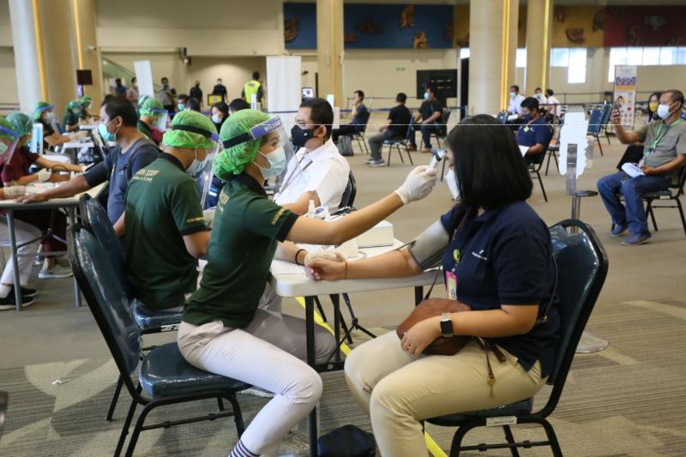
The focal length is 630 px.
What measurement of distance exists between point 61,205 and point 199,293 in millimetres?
2521

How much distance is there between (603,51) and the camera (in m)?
26.6

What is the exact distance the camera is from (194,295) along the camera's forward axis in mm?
2096

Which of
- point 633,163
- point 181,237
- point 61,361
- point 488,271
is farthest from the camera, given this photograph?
point 633,163

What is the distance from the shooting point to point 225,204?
2.06 metres

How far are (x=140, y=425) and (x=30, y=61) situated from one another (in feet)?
40.0

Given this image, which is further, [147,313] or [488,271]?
[147,313]

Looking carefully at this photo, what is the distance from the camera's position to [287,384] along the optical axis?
6.18 feet

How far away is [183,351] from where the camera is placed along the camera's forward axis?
201 cm

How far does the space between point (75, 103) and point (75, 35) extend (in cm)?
790

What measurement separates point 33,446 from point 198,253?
3.32ft

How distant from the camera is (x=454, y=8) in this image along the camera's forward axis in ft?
84.1

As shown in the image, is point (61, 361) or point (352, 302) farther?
point (352, 302)

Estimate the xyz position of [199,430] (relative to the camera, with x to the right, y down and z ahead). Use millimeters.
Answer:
(-596, 840, 2605)

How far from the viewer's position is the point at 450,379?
1.71 m

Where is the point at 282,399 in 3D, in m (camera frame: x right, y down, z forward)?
(-0.18, 0.51, 1.88)

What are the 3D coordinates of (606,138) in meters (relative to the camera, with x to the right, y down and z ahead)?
(6.75, -2.30, 16.06)

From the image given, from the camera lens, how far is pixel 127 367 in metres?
1.93

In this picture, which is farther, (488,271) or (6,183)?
(6,183)

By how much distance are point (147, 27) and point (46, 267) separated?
19981 mm

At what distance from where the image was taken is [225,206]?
2059 millimetres

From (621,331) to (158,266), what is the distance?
8.58ft

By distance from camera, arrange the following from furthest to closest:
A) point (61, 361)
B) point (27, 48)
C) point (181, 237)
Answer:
point (27, 48), point (61, 361), point (181, 237)
